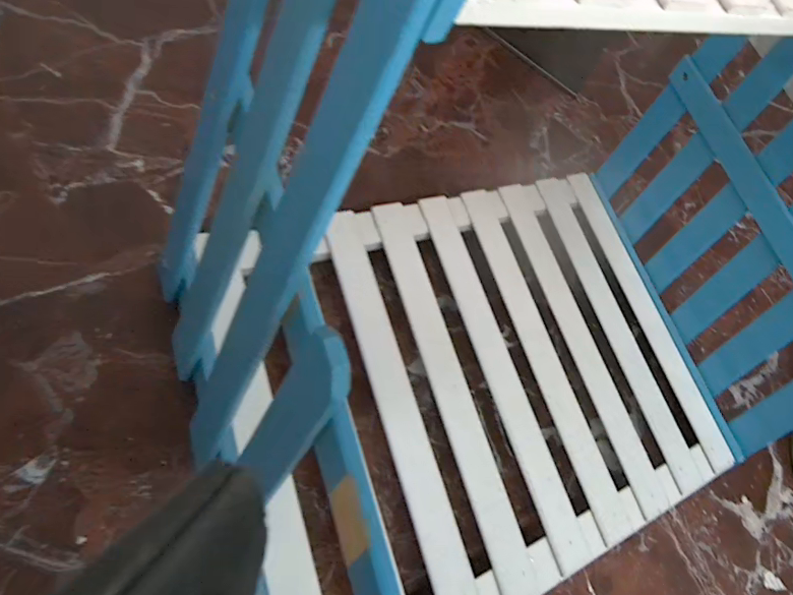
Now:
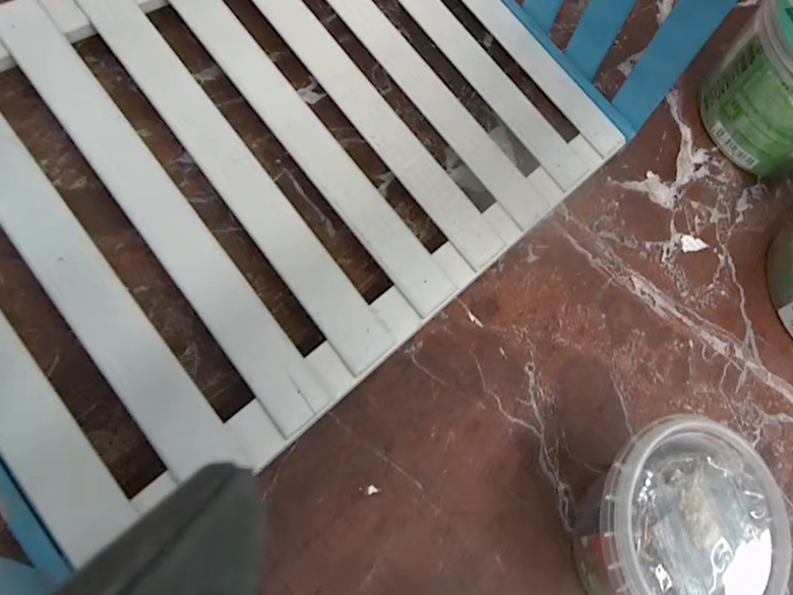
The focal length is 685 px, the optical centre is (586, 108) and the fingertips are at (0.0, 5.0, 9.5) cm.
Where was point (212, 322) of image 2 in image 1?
[417, 521]
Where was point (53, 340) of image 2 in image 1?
[315, 496]
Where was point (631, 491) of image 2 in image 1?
out of view
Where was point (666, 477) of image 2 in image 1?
out of view
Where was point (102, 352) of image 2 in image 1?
[340, 518]
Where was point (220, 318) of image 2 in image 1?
[423, 519]
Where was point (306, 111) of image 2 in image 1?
[505, 354]
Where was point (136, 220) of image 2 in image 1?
[381, 409]
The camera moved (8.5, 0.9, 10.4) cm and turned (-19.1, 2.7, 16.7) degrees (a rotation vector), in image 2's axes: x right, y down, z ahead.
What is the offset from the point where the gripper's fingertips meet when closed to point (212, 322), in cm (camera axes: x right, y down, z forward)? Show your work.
Same point in image 1: (417, 521)
Lens distortion: small
Corrected for the turn = (417, 521) rotated by (19.1, -2.7, -16.7) degrees = (488, 288)
Parallax in x = 488 - 212 = 276 px
Pixels from centre = 488 - 586 = -98 px
Depth = (focal length * move right - pixels from centre * move ahead) / parallax = (685 * 8.5 - (-98) * 10.4) / 276 = (5822.5 - (-1019.2)) / 276 = 6841.7 / 276 = 24.8 cm
Right of the camera: about -13.5 cm
Down from the camera: about 7.3 cm
From the fingertips = (right, down, depth) - fingertips = (-13.5, 7.3, 24.8) - (0.0, 5.0, 9.5) = (-13.5, 2.3, 15.3) cm
Would the fingertips close on that exact spot? no
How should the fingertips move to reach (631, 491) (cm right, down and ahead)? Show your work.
Same point in image 1: out of view, so can't triangulate
Estimated depth: about 23.4 cm
Right of the camera: about 1.6 cm
Down from the camera: about 12.3 cm
From the fingertips = (right, down, depth) - fingertips = (1.6, 12.3, 23.4) - (0.0, 5.0, 9.5) = (1.6, 7.3, 13.9) cm
Would the fingertips close on that exact spot? no
